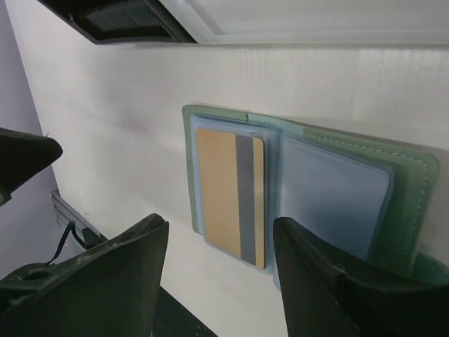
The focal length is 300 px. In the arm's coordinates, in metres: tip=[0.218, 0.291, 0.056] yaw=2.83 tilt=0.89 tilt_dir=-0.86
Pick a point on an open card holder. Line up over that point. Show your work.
Open card holder: pixel (334, 188)
Where the gripper would land: (270, 194)
Gap right in the picture ≈ 0.036 m
Gap up in the picture ≈ 0.016 m
Picture right, in the arm's axes = (cos(yaw), sin(yaw)) = (cos(2.83), sin(2.83)) = (-0.952, 0.307)
Picture up, in the arm's axes = (-sin(yaw), cos(yaw)) = (-0.307, -0.952)
Move = gap right · picture right + gap up · picture up = 0.036 · (-0.952, 0.307) + 0.016 · (-0.307, -0.952) = (-0.039, -0.004) m
Goal = tip + move = (0.218, 0.291) + (-0.039, -0.004) = (0.179, 0.287) m
Distance to move = √((-0.039)² + (-0.004)²) = 0.039 m
Lined up already (within 0.02 m)? 0.039 ≥ 0.02, so no
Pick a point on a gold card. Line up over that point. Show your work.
Gold card: pixel (228, 196)
Where the gripper would land: (270, 194)
Gap right in the picture ≈ -0.032 m
Gap up in the picture ≈ -0.014 m
Picture right, in the arm's axes = (cos(yaw), sin(yaw)) = (cos(2.83), sin(2.83)) = (-0.952, 0.307)
Picture up, in the arm's axes = (-sin(yaw), cos(yaw)) = (-0.307, -0.952)
Move = gap right · picture right + gap up · picture up = -0.032 · (-0.952, 0.307) + (-0.014) · (-0.307, -0.952) = (0.035, 0.004) m
Goal = tip + move = (0.218, 0.291) + (0.035, 0.004) = (0.253, 0.295) m
Distance to move = √(0.035² + 0.004²) = 0.035 m
Lined up already (within 0.02 m)? 0.035 ≥ 0.02, so no
